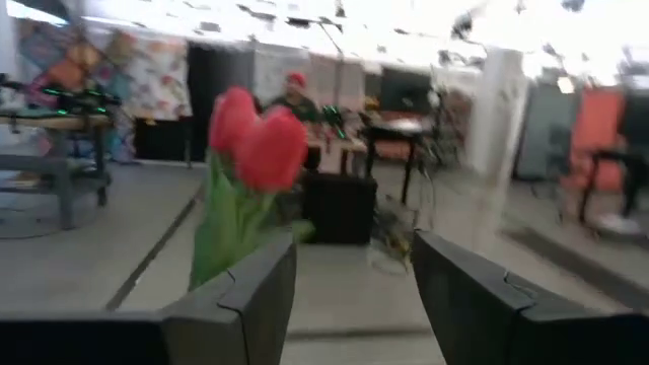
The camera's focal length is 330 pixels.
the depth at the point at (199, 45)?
4375 mm

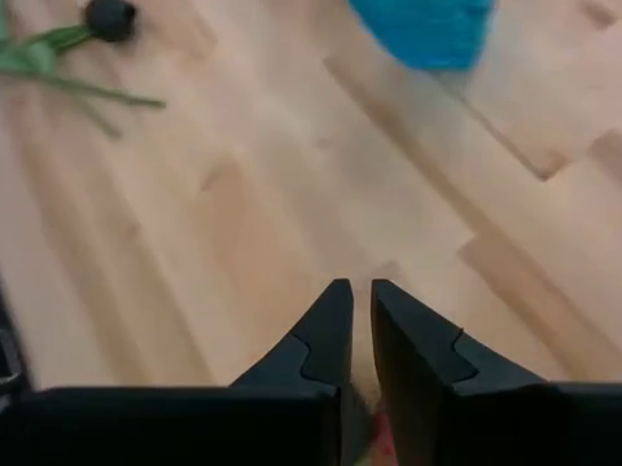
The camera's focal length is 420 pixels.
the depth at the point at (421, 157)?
246 mm

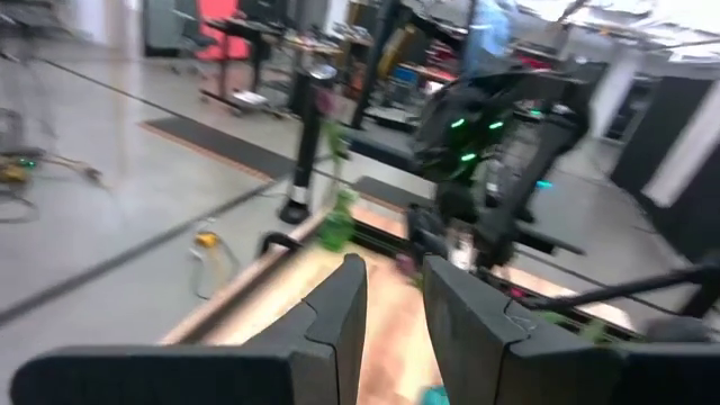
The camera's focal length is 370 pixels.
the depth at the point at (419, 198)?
3323 mm

